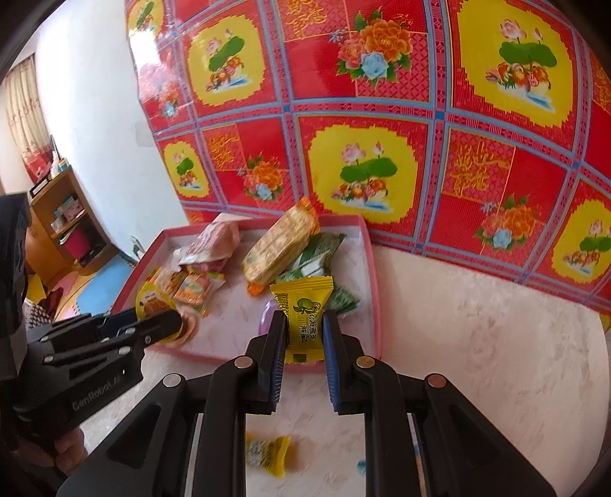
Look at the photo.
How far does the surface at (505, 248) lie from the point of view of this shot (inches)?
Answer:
Looks like 7.3 in.
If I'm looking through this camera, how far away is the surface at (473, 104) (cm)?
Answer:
12.2 cm or so.
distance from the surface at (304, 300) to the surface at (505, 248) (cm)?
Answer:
22.8 cm
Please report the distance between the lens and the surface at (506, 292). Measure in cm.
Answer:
That's 18.7 cm.
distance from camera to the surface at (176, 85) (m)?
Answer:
I'd say 0.223 m.
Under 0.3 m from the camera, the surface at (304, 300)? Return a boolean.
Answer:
true
